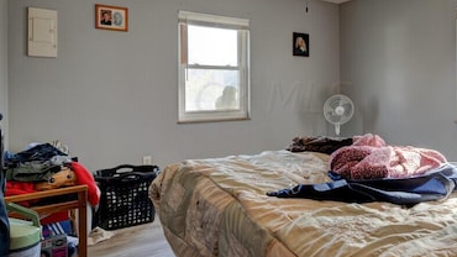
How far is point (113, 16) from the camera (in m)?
3.24
